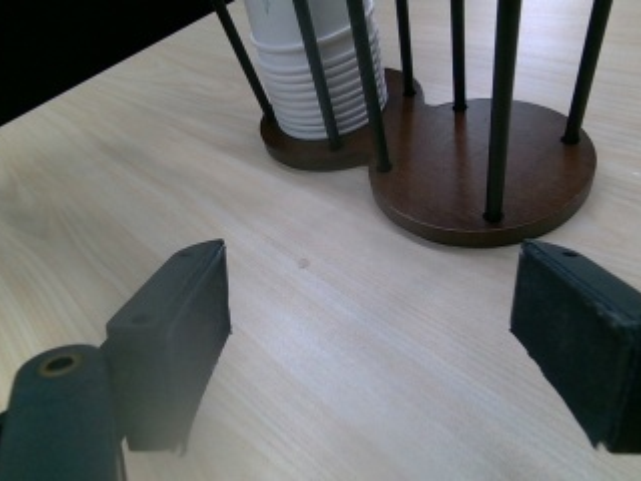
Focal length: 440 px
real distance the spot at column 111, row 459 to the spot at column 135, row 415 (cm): 2.5
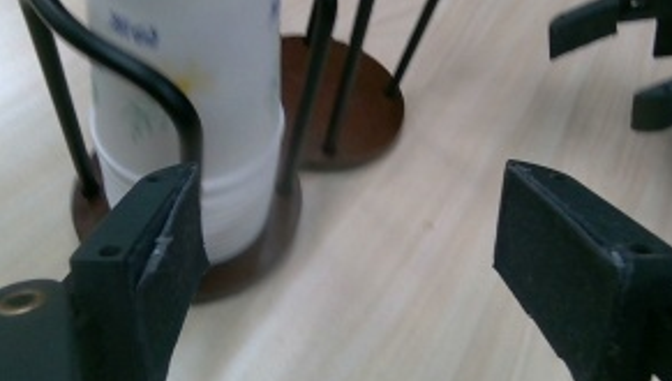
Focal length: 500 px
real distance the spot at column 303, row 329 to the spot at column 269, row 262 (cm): 3.3
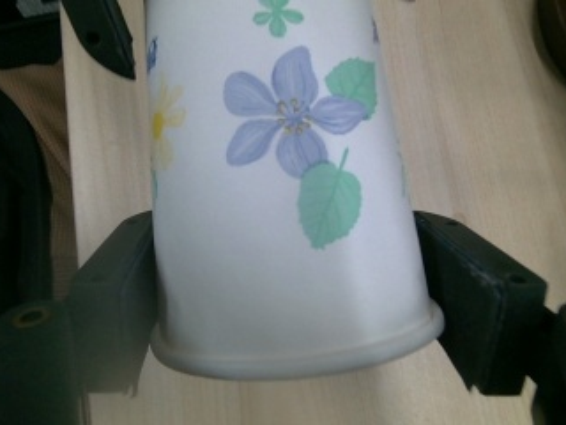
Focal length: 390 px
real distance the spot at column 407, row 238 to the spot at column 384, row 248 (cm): 0.7
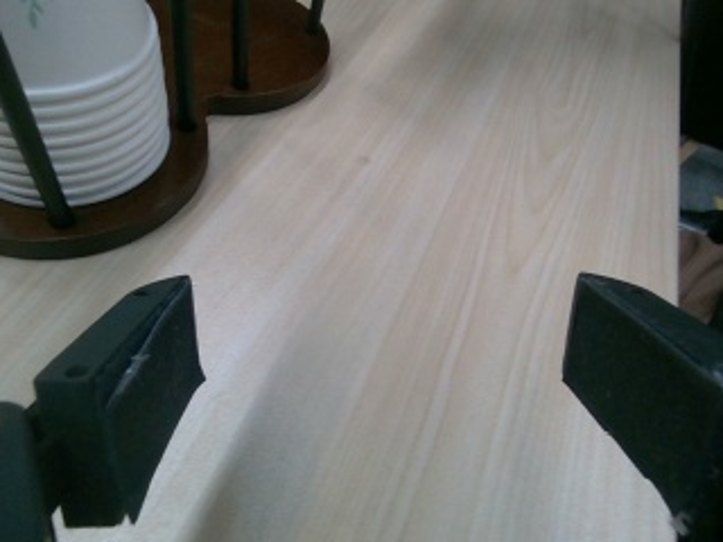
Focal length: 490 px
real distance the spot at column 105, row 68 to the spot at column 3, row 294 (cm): 7.9
